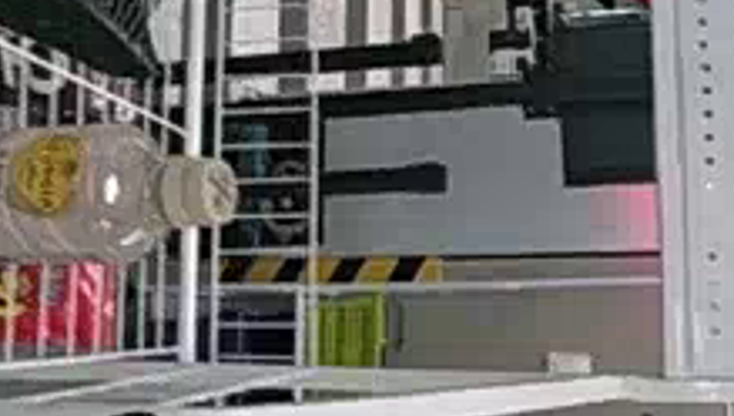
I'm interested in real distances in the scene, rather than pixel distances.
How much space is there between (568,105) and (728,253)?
991 millimetres

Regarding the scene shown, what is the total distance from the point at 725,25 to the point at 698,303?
7.35 inches

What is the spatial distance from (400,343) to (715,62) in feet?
5.256

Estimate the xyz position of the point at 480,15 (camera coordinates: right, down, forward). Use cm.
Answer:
(116.4, -194.0, 735.1)

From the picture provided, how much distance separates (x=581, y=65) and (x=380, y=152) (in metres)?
0.960

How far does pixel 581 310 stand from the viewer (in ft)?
6.652

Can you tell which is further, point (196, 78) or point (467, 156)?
point (467, 156)

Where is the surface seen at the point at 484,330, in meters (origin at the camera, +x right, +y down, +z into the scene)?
(0.346, 0.358, 2.093)

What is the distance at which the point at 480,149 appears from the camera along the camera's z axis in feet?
7.236

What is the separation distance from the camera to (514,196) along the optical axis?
2153mm

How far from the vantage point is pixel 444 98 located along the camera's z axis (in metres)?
1.463

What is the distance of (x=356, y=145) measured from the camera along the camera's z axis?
232.2 centimetres

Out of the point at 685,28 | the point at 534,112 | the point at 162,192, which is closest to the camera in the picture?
the point at 162,192

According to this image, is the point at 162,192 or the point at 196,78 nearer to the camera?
the point at 162,192

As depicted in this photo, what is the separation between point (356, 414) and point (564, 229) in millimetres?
1879

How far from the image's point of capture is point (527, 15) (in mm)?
8582

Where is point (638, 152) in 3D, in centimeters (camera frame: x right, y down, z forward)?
(55.1, -11.2, 143.4)

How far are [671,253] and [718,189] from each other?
52 millimetres

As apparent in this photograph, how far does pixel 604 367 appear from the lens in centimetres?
197.3

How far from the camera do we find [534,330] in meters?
2.053

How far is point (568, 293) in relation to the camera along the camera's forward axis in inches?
80.52

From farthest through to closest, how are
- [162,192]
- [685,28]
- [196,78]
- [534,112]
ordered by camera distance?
[534,112] > [196,78] > [685,28] > [162,192]

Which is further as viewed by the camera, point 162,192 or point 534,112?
point 534,112
